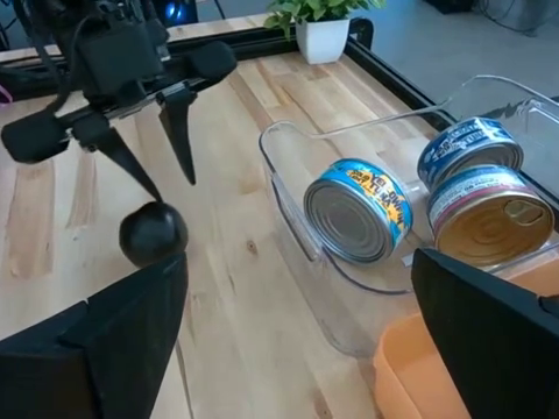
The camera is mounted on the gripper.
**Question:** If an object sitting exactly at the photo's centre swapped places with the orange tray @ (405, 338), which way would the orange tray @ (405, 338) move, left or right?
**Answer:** Left.

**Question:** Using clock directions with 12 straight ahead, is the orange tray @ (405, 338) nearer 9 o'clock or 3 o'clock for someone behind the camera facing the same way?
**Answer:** 3 o'clock.

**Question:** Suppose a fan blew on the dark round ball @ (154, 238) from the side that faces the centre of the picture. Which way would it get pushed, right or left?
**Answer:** Left.

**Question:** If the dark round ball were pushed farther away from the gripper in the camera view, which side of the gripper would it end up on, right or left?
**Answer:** Left.

